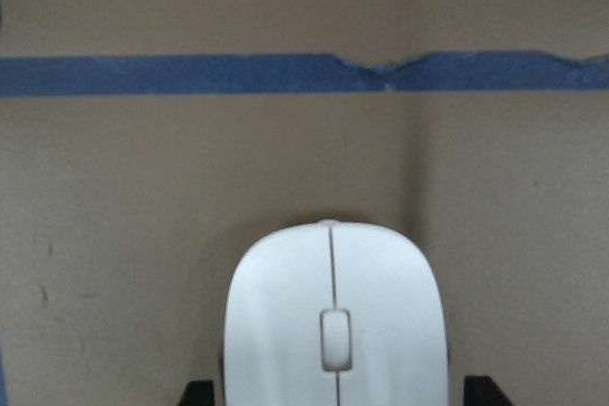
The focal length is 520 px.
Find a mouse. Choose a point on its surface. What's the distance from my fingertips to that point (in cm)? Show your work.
Where the fingertips would meet: at (337, 398), depth ≈ 16.0 cm
Mouse: at (335, 354), depth ≈ 12.9 cm
Ahead = object depth - fingertip depth = 12.9 - 16.0 = -3.1 cm
Right of the fingertips ≈ -0.3 cm
Down from the fingertips ≈ -2.2 cm
Total distance = sqrt(ahead^2 + right^2 + down^2) = sqrt((-3.1)^2 + (-0.3)^2 + (-2.2)^2) = 3.8 cm
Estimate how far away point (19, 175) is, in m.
0.140
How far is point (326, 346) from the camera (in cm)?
12.9
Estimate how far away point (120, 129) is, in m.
0.137
